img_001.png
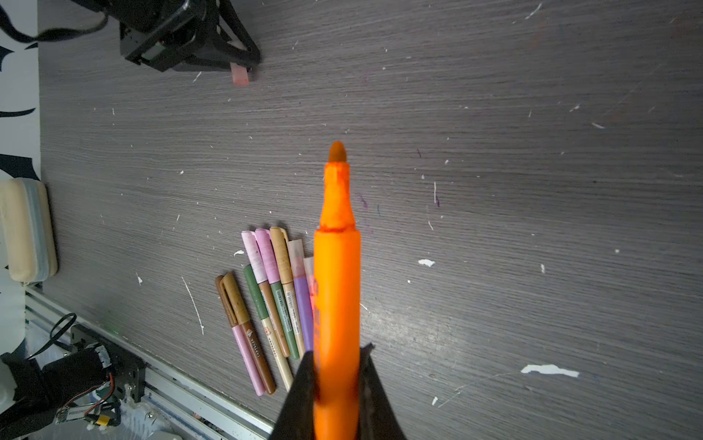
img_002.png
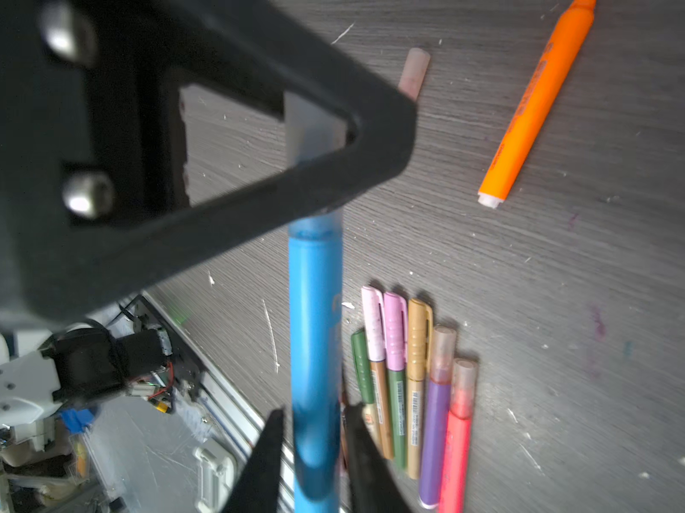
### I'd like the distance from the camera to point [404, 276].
9.1 in

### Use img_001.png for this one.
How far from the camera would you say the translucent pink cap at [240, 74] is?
10.1 in

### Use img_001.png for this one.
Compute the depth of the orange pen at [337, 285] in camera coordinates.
2.8 in

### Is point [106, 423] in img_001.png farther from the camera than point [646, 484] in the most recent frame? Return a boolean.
True

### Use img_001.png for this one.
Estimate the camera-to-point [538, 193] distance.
7.2 in

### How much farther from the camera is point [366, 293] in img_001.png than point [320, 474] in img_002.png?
6.2 in

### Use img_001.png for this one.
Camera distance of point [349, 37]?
9.1 in

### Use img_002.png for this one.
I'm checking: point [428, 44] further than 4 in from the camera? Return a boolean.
True

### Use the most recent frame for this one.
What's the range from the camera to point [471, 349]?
8.3 in

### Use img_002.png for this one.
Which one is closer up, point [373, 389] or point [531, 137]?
Point [531, 137]

